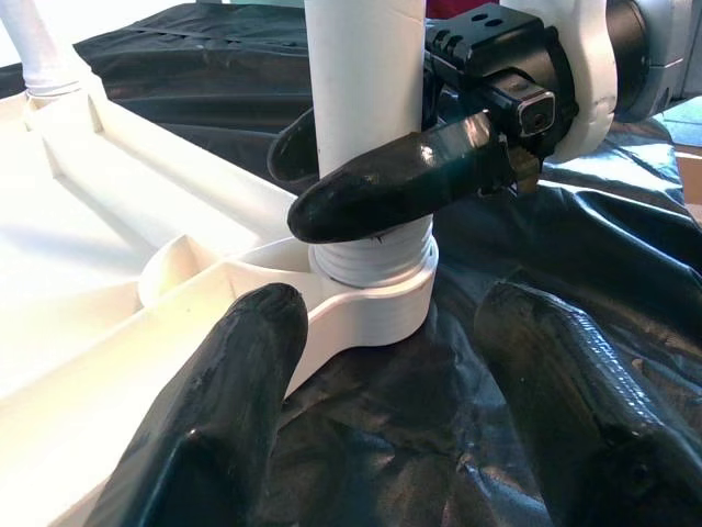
### So how far away from us is point (262, 312) in this picture in cm?
8.2 centimeters

### depth of point (44, 131)
Use cm.
27.9 centimeters

### Need depth of point (343, 348) from the camera. Use cm.
17.4 centimeters

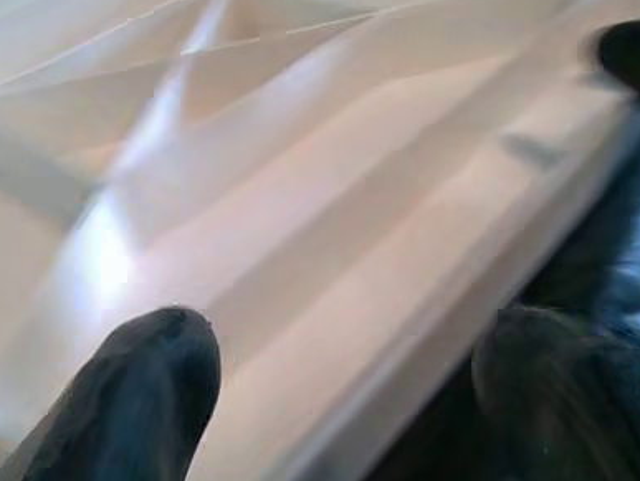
### So how far away from us is point (210, 356) in this picture in cm?
9.5 centimeters

### depth of point (76, 417)
Use cm.
6.6 centimeters

### Need depth of point (199, 435) from the camera. Use cm.
9.5 centimeters

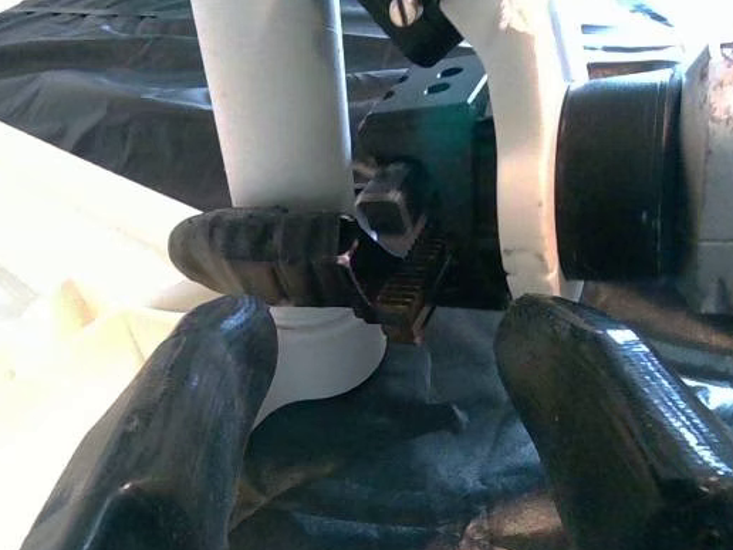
### So how far away from us is point (499, 500) in this picture in cm?
14.3 centimeters

### depth of point (324, 444)
Use cm.
16.3 centimeters

### Need depth of point (620, 272) from the camera. Use cm.
10.5 centimeters

